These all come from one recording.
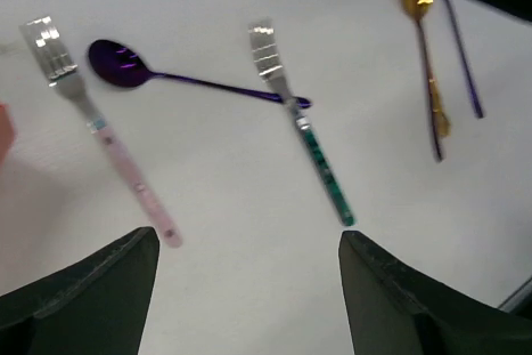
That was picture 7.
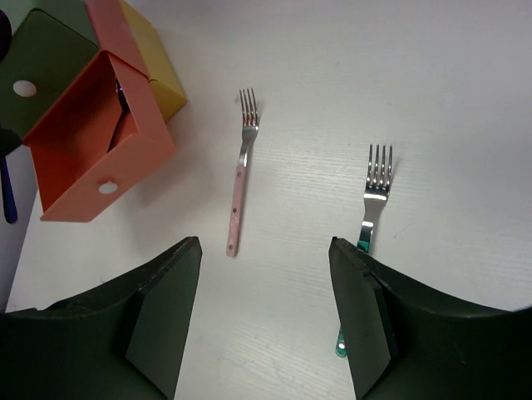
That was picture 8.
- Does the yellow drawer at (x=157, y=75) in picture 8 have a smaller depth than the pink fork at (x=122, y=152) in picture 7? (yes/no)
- no
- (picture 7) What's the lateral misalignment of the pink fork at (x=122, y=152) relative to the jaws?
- left: 4.4 inches
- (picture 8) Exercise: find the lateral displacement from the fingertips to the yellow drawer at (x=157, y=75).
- left: 5.9 inches
